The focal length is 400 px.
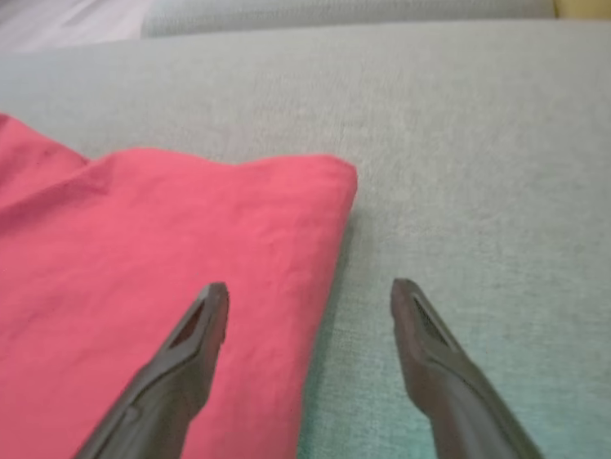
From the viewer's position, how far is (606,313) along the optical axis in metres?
0.14

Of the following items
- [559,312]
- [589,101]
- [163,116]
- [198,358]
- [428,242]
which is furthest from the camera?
[163,116]

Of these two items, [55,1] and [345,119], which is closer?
[345,119]

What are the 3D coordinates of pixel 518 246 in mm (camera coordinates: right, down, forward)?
(87, 7, 163)

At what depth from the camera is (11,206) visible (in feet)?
0.54

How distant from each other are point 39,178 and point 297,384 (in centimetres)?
15.2

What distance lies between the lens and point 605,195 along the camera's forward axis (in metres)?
0.18

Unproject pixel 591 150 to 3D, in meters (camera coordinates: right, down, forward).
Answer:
(0.139, -0.038, 0.196)

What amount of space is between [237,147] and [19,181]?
0.11 metres

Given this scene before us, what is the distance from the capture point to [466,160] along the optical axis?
0.655 feet

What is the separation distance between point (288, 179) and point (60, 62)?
344 mm

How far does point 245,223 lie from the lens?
0.494 feet

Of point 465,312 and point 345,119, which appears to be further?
point 345,119

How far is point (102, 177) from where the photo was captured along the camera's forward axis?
0.17 meters

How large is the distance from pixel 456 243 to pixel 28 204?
179mm

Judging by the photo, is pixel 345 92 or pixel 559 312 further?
pixel 345 92

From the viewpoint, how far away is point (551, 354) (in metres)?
0.13

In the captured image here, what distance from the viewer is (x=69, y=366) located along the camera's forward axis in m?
0.13

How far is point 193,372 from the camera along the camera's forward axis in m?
0.08

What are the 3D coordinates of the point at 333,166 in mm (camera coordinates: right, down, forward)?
(12, -26, 173)

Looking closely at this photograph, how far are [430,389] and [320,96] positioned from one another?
0.697ft

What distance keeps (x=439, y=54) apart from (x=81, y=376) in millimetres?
282

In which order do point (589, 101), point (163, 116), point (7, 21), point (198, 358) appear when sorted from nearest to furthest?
point (198, 358), point (589, 101), point (163, 116), point (7, 21)
